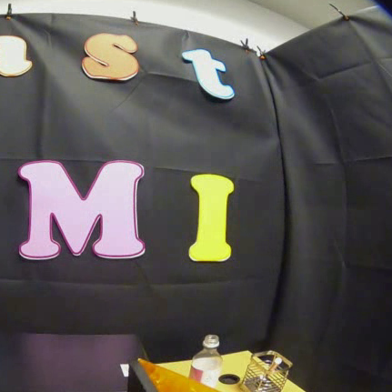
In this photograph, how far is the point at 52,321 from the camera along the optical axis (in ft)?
2.272

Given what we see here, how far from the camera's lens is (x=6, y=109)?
75.4 centimetres

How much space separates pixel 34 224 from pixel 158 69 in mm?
790

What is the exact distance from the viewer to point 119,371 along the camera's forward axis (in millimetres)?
329

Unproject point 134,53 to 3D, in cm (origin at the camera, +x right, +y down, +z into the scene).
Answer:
(-16.4, -63.0, 102.0)

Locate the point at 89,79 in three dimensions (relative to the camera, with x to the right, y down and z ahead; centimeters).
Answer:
(-31.0, -46.4, 90.5)

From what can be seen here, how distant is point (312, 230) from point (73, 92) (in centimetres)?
100.3

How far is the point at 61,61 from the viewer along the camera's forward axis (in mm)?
875

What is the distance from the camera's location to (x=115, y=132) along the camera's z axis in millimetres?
900

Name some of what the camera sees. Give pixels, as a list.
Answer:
- clear water bottle (207, 362)
- small wire basket (266, 374)

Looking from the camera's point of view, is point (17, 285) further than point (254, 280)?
No

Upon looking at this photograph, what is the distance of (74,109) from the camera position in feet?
2.804

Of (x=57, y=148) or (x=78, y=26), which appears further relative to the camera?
(x=78, y=26)

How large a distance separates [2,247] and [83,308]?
31.3 centimetres

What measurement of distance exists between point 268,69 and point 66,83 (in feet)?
3.121

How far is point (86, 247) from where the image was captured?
787 millimetres

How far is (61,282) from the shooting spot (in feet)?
2.395

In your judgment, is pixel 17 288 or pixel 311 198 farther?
pixel 311 198
